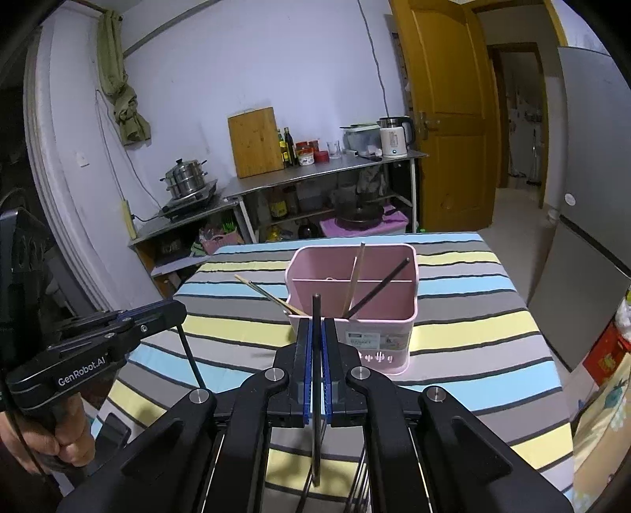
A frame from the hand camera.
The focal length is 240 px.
(1) Guess how far pixel x=173, y=402 is from the lens.
Solution: approx. 0.292 metres
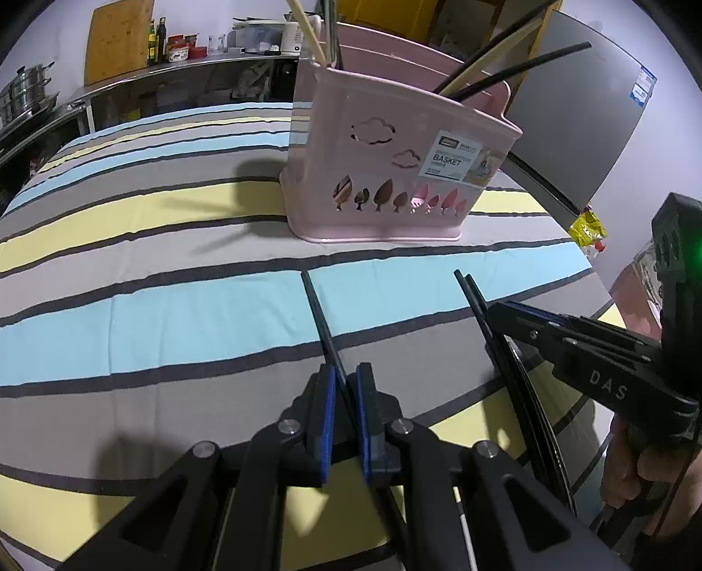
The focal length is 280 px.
(2) Guess how far pixel x=373, y=366 is from the lens.
Solution: approx. 0.132 metres
